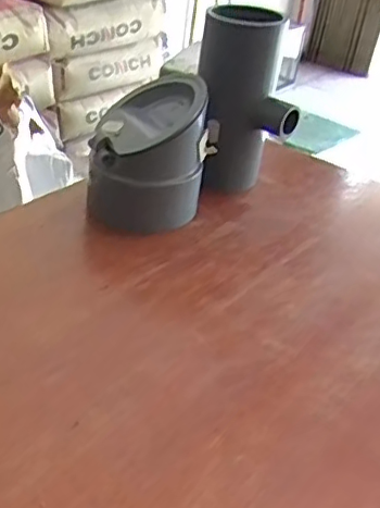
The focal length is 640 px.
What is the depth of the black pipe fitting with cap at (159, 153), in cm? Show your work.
Endpoints: (155, 79), (155, 233)
True size ≈ 12.8 cm
Size in pixels = 233 − 79 = 154 px
Depth = focal length × true size / size in pixels = 640 × 12.8 / 154 = 53.2 cm
